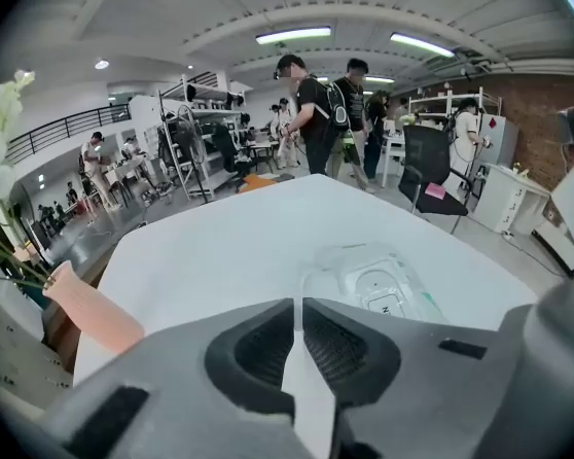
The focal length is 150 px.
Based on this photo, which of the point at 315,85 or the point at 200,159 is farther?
the point at 200,159

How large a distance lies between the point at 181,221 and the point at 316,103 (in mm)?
1471

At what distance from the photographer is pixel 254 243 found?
286mm

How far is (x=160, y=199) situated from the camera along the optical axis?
2.15 m

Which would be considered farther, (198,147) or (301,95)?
(198,147)

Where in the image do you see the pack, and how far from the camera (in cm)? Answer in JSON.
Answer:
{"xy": [379, 284], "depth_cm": 13.7}

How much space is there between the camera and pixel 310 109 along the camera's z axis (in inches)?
44.97

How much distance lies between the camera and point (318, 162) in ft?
4.99

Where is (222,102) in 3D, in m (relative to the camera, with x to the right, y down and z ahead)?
(-1.339, -2.553, 2.490)

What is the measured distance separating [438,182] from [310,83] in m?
1.49

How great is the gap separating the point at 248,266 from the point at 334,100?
1.66 m

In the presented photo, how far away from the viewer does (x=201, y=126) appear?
6.942 ft

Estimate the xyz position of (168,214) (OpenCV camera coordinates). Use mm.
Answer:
(-1808, -213, 2056)

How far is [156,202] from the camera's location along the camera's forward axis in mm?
2106

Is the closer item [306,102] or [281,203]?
[281,203]

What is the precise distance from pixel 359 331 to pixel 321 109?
1.65 meters

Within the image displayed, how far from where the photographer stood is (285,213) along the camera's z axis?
363 mm

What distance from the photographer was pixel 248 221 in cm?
34.9
